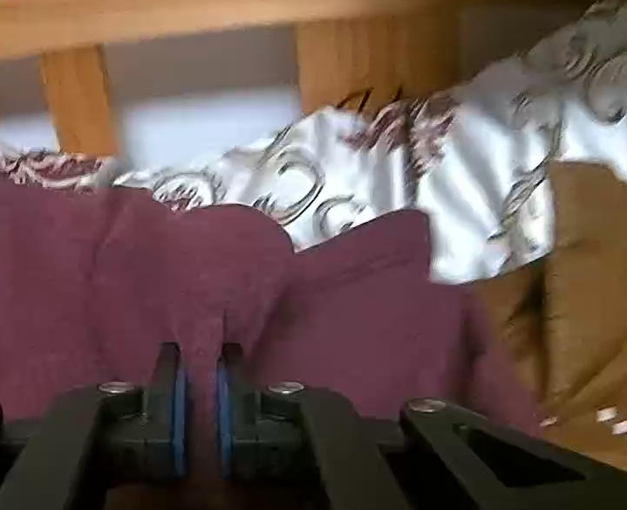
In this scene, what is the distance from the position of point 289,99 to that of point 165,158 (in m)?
0.110

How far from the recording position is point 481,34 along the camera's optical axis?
0.440 meters

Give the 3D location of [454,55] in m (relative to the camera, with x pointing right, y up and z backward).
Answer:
(0.105, 0.140, -0.446)

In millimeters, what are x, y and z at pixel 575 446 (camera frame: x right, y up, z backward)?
(102, -74, -229)

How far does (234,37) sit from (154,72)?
0.067 metres

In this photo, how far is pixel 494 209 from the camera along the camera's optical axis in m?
0.328

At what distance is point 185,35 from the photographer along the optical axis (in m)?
0.456

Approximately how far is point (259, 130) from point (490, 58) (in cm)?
19.1

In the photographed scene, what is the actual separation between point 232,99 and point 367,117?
12.2cm

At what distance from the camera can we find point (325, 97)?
460 millimetres

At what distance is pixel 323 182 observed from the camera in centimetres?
39.2

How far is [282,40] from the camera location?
1.524 feet

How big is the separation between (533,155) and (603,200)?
0.434 feet

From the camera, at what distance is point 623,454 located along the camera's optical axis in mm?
219

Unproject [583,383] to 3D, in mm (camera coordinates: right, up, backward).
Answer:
(97, -46, -214)

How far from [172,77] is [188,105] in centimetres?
2.7

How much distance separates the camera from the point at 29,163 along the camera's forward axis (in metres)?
0.439

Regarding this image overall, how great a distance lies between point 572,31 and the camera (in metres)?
0.362
